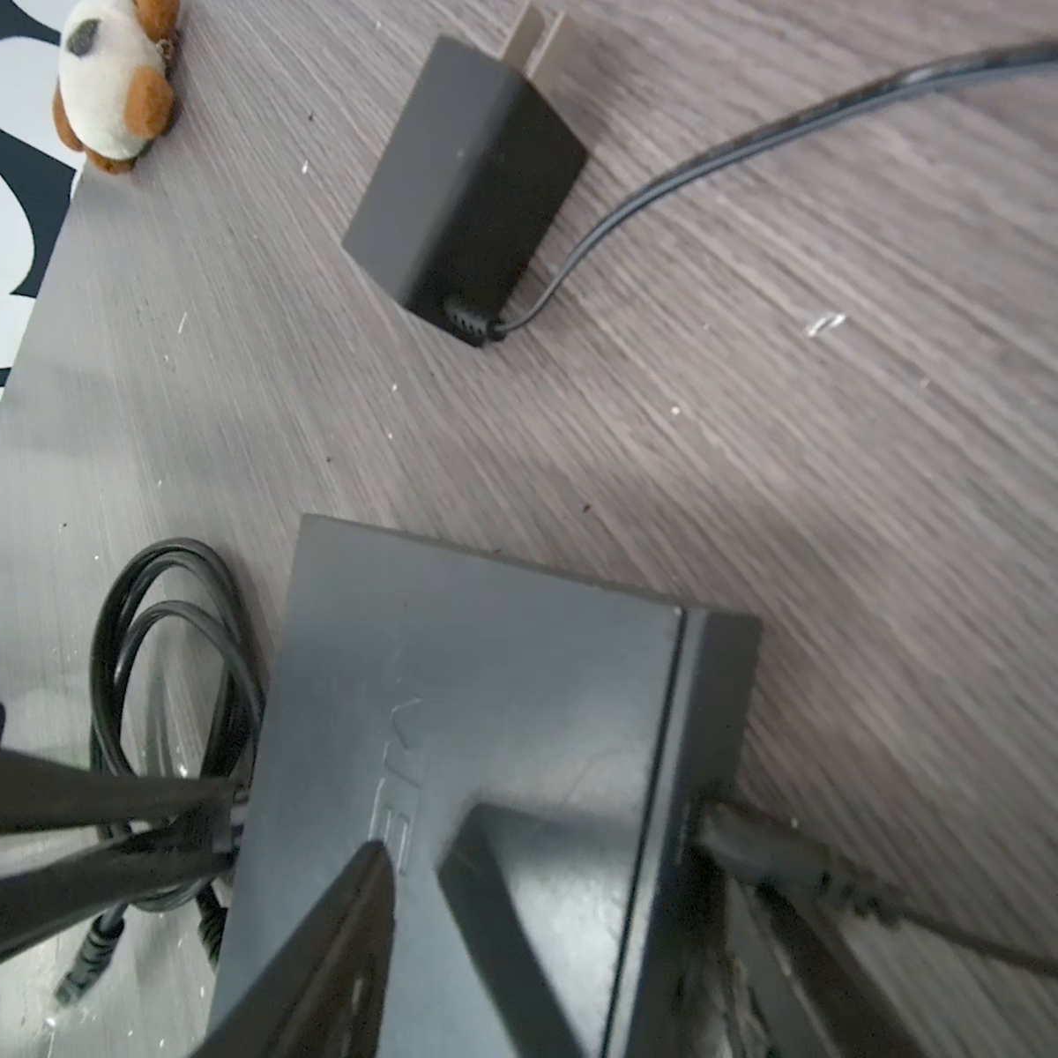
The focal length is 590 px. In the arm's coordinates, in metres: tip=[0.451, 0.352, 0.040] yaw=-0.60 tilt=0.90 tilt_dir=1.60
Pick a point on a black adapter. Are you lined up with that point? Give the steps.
Black adapter: pixel (483, 160)
Going straight down, the gripper lands at: (551, 872)
Gap right in the picture ≈ -0.009 m
Gap up in the picture ≈ 0.125 m
Picture right, in the arm's axes = (cos(yaw), sin(yaw)) = (cos(-0.60), sin(-0.60)) = (0.825, -0.565)
Picture up, in the arm's axes = (-sin(yaw), cos(yaw)) = (0.565, 0.825)
Move = gap right × picture right + gap up × picture up = -0.009 × (0.825, -0.565) + 0.125 × (0.565, 0.825) = (0.063, 0.108) m
Goal = tip + move = (0.451, 0.352) + (0.063, 0.108) = (0.514, 0.460) m
Distance to move = √(0.063² + 0.108²) = 0.125 m
Lined up (within 0.02 m)? 0.125 ≥ 0.02, so no
